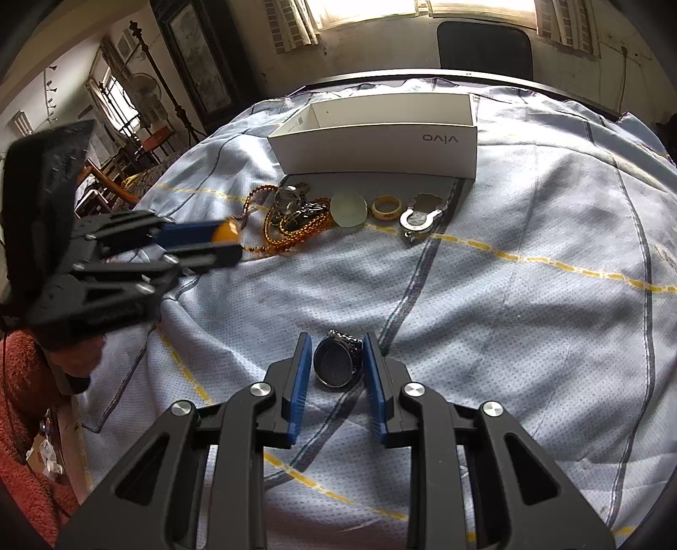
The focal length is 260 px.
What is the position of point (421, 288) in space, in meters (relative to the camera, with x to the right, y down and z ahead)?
(0.046, 0.006, 0.136)

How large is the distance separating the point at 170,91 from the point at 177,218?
6.974 ft

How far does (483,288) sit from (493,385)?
51 mm

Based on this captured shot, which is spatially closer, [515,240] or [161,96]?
[515,240]

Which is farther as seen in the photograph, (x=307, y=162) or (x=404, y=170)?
(x=307, y=162)

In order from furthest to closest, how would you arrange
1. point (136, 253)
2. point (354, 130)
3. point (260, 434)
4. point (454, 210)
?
1. point (136, 253)
2. point (354, 130)
3. point (454, 210)
4. point (260, 434)

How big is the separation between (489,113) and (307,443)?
0.39 meters

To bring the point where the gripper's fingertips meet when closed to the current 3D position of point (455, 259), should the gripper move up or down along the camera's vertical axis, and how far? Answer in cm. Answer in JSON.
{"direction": "up", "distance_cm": 4.7}

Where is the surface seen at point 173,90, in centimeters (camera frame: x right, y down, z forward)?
(-129.5, -148.9, 135.4)

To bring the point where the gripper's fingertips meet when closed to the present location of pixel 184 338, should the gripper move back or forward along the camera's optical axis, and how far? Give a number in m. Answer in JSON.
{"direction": "forward", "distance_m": 0.027}

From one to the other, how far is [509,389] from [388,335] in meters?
0.07

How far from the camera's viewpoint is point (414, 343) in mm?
119

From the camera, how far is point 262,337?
0.15 meters

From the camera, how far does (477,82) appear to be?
0.34 m

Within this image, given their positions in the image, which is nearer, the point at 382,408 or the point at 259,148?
the point at 382,408

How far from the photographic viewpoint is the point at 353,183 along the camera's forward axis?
207 mm

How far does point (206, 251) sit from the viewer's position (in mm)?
142

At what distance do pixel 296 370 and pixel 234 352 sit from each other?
0.230 ft

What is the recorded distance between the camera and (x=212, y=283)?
19.0 centimetres

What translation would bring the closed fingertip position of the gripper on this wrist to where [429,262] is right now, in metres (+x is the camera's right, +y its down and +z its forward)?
(0.053, -0.045, 0.014)

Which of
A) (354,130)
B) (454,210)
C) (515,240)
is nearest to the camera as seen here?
(515,240)

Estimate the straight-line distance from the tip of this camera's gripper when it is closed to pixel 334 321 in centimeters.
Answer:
1.7

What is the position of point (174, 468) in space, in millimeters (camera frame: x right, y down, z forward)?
(-39, 46, 40)

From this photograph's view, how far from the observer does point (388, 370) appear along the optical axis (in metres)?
0.09

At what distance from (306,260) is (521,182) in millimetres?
171

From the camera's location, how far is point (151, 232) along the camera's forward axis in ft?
0.48

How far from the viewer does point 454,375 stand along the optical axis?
0.10 m
